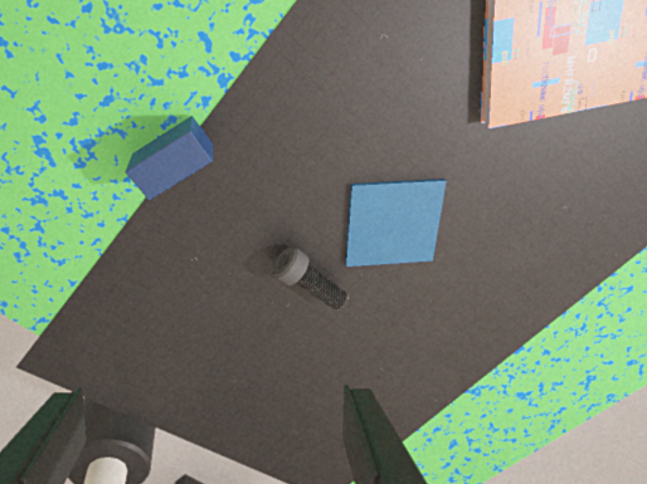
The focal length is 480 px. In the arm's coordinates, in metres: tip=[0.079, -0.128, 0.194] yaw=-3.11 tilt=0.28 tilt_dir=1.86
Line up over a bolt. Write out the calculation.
Bolt: at (307, 278)
Spot straight below the gripper: (213, 100)
Offset right in the image ≈ 0.074 m
Offset up in the image ≈ -0.151 m
Image right, in the arm's axes = (cos(yaw), sin(yaw)) = (cos(-3.11), sin(-3.11)) = (-1.000, -0.032)
Image up, in the arm's axes = (-sin(yaw), cos(yaw)) = (0.032, -1.000)
Move = offset right × image right + offset up × image up = 0.074 × (-1.000, -0.032) + (-0.151) × (0.032, -1.000) = (-0.079, 0.149) m
New position = tip + move = (0.079, -0.128) + (-0.079, 0.149) = (0.000, 0.021) m
Distance to move = √((-0.079)² + 0.149²) = 0.169 m
Lined up before the move (within 0.02 m)? 0.169 ≥ 0.02, so no
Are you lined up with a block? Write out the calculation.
Block: at (170, 157)
Spot straight below the gripper: (213, 100)
Offset right in the image ≈ -0.032 m
Offset up in the image ≈ -0.030 m
Image right, in the arm's axes = (cos(yaw), sin(yaw)) = (cos(-3.11), sin(-3.11)) = (-1.000, -0.032)
Image up, in the arm's axes = (-sin(yaw), cos(yaw)) = (0.032, -1.000)
Move = offset right × image right + offset up × image up = -0.032 × (-1.000, -0.032) + (-0.030) × (0.032, -1.000) = (0.031, 0.031) m
New position = tip + move = (0.079, -0.128) + (0.031, 0.031) = (0.110, -0.097) m
Distance to move = √(0.031² + 0.031²) = 0.044 m
Lined up (within 0.02 m)? 0.044 ≥ 0.02, so no
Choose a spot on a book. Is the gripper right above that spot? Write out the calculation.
Book: at (574, 9)
Spot straight below the gripper: (213, 100)
Offset right in the image ≈ 0.260 m
Offset up in the image ≈ 0.064 m
Image right, in the arm's axes = (cos(yaw), sin(yaw)) = (cos(-3.11), sin(-3.11)) = (-1.000, -0.032)
Image up, in the arm's axes = (-sin(yaw), cos(yaw)) = (0.032, -1.000)
Move = offset right × image right + offset up × image up = 0.260 × (-1.000, -0.032) + 0.064 × (0.032, -1.000) = (-0.258, -0.072) m
New position = tip + move = (0.079, -0.128) + (-0.258, -0.072) = (-0.179, -0.200) m
Distance to move = √((-0.258)² + (-0.072)²) = 0.268 m
Lined up (within 0.02 m)? 0.268 ≥ 0.02, so no
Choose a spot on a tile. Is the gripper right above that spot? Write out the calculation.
Tile: at (393, 221)
Spot straight below the gripper: (213, 100)
Offset right in the image ≈ 0.152 m
Offset up in the image ≈ -0.110 m
Image right, in the arm's axes = (cos(yaw), sin(yaw)) = (cos(-3.11), sin(-3.11)) = (-1.000, -0.032)
Image up, in the arm's axes = (-sin(yaw), cos(yaw)) = (0.032, -1.000)
Move = offset right × image right + offset up × image up = 0.152 × (-1.000, -0.032) + (-0.110) × (0.032, -1.000) = (-0.156, 0.105) m
New position = tip + move = (0.079, -0.128) + (-0.156, 0.105) = (-0.077, -0.023) m
Distance to move = √((-0.156)² + 0.105²) = 0.188 m
Lined up (within 0.02 m)? 0.188 ≥ 0.02, so no
